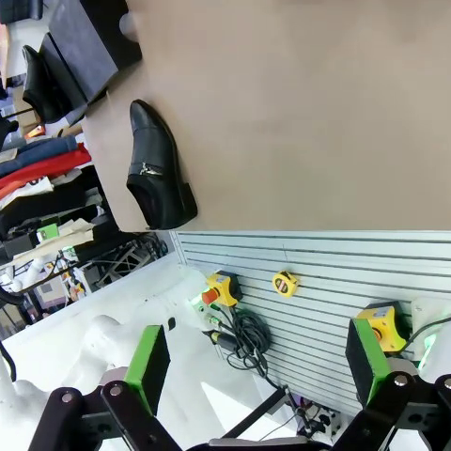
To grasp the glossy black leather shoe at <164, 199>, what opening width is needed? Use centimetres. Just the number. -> 10.2
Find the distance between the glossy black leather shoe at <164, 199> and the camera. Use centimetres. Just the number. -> 63.2
